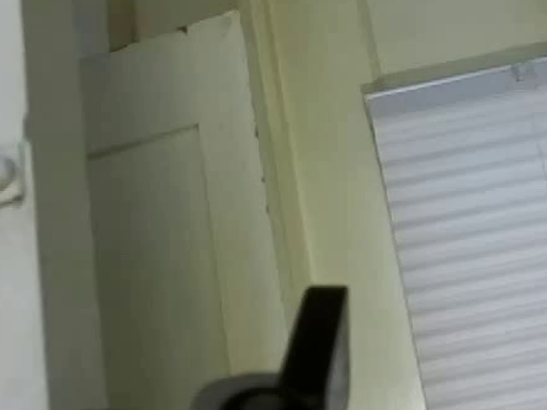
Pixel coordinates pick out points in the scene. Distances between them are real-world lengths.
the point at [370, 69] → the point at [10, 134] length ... 69.2 centimetres
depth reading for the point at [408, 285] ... 76.7 centimetres
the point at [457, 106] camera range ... 81.3 centimetres
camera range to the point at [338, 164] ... 81.6 centimetres
